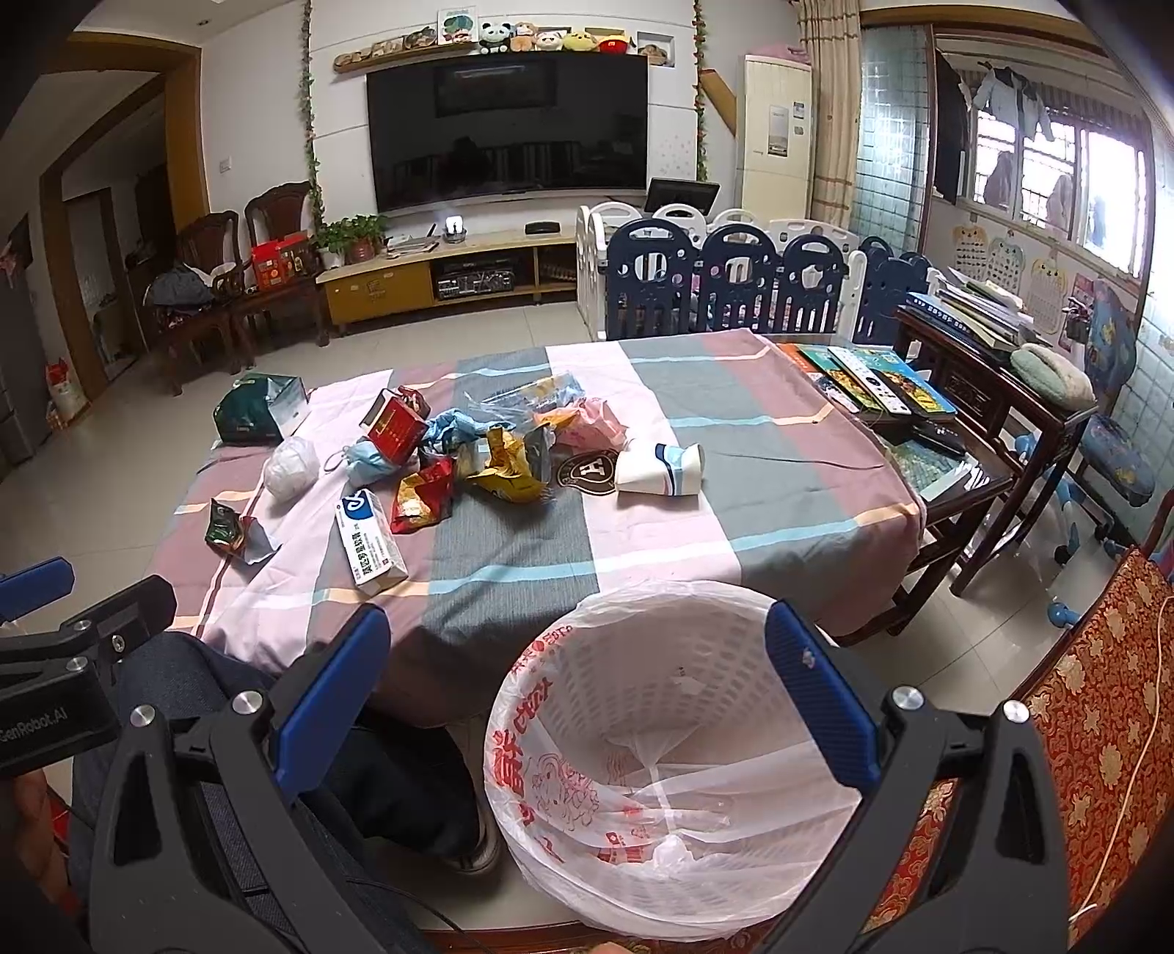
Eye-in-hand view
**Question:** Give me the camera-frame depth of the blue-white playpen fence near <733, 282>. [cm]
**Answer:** 166.0

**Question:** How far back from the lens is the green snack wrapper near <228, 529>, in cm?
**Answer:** 39.3

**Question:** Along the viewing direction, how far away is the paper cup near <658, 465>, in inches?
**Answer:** 17.6

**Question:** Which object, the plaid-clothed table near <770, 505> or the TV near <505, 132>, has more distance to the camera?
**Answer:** TV

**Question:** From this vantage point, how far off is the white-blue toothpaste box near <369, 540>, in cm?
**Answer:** 39.2

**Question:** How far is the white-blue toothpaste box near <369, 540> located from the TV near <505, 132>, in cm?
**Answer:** 268.6

